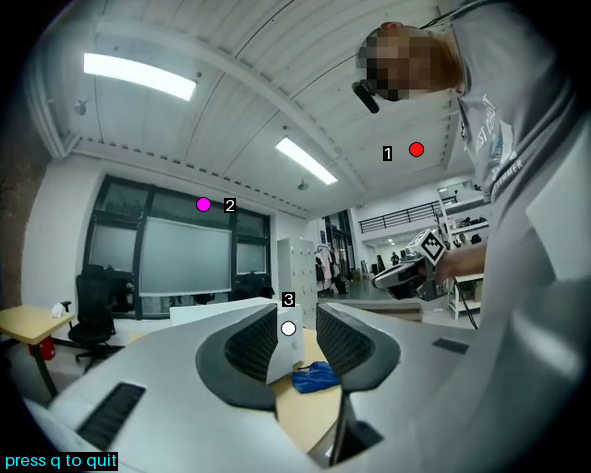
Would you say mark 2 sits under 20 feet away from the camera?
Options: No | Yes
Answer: Yes
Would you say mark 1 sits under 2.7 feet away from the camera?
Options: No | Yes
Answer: No
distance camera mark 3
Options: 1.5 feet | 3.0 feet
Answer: 1.5 feet
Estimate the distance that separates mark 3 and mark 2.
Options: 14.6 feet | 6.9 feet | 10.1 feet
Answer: 10.1 feet
